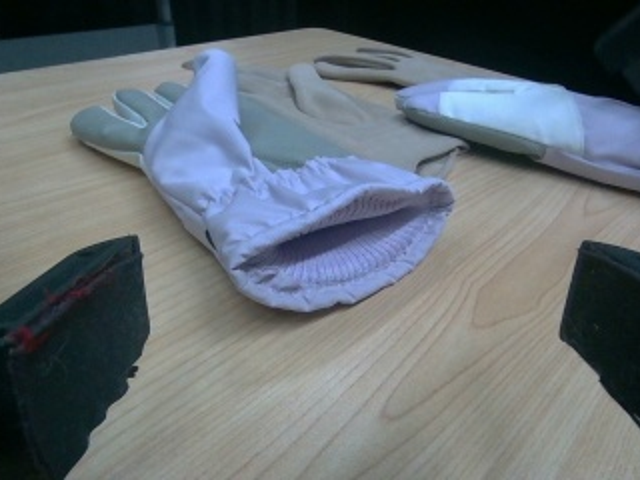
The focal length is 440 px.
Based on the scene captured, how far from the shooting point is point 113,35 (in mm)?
1533

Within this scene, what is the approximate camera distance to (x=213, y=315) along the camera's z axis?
17.4 centimetres

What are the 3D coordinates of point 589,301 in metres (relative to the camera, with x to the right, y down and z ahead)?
(0.051, 0.011, 0.082)

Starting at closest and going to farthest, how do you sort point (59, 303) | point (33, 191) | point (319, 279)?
point (59, 303) → point (319, 279) → point (33, 191)

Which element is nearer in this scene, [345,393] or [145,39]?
[345,393]

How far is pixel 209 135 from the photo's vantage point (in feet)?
0.711

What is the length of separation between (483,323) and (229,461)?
0.364 ft

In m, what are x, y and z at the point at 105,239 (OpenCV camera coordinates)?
(-0.105, -0.001, 0.210)

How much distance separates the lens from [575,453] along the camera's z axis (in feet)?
0.443

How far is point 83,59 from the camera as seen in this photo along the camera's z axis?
1502mm

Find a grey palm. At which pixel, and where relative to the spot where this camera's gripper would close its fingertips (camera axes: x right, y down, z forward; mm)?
(277, 135), offset (-35, -74, 159)

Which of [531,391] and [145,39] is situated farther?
[145,39]

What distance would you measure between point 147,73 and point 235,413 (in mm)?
396

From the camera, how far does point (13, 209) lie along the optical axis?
0.743ft

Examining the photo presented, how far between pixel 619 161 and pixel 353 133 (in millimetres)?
168

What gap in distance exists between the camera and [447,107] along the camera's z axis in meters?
0.298

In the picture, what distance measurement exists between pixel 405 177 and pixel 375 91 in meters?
0.245

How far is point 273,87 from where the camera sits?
0.361m
